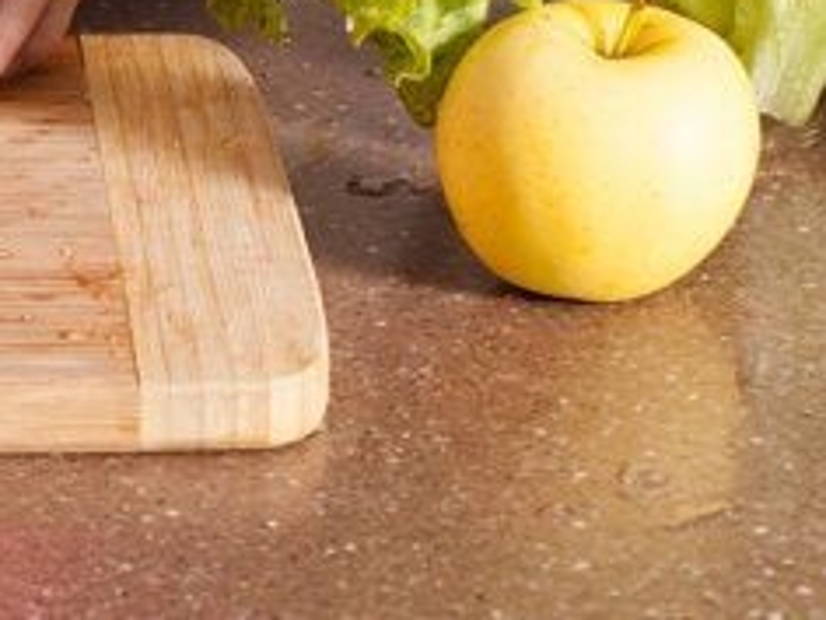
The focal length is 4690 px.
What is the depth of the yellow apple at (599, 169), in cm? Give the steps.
Edges: (433, 150), (762, 150)
Physical size ≈ 7.9 cm
Apparent size = 762 − 433 = 329 px
Distance = focal length × physical size ÷ apparent size = 4690 × 7.9 ÷ 329 = 112.6 cm
